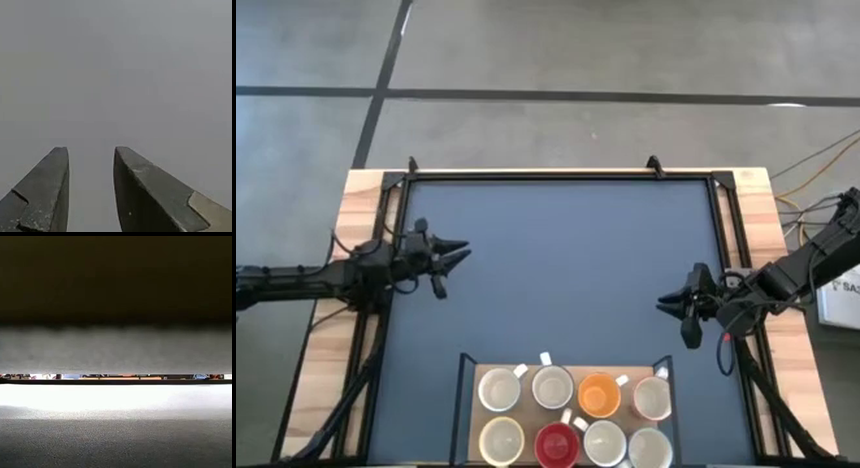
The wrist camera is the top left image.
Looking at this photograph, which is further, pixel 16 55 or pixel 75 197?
pixel 16 55

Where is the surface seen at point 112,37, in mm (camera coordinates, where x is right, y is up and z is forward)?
(-4, 74, 333)

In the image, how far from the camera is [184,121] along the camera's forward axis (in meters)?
0.27

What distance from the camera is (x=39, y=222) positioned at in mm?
61

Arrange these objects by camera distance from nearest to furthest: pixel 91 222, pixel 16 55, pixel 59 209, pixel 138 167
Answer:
1. pixel 59 209
2. pixel 138 167
3. pixel 91 222
4. pixel 16 55

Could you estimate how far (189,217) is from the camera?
0.225 feet

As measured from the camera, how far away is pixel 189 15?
32.8 centimetres

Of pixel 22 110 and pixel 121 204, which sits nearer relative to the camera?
pixel 121 204

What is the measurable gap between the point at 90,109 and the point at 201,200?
0.22 m

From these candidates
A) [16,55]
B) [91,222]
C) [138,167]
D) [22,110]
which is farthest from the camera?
[16,55]

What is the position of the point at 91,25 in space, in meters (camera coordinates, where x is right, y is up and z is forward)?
(-0.025, 0.090, 0.347)

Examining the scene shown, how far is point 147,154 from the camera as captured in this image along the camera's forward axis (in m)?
0.26

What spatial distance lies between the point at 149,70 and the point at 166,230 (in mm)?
240

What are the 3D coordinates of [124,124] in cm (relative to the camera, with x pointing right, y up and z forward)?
(0.6, -0.7, 28.0)

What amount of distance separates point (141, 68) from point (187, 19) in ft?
0.21

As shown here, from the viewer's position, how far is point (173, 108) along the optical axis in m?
0.28

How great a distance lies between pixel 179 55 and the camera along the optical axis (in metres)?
0.31

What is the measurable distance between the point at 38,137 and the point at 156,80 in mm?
109

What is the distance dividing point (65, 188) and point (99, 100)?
0.21 metres

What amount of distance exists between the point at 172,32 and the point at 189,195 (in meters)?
0.26

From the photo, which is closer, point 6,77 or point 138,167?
point 138,167

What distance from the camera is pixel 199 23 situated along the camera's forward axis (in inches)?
12.64

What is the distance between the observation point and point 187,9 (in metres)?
0.33
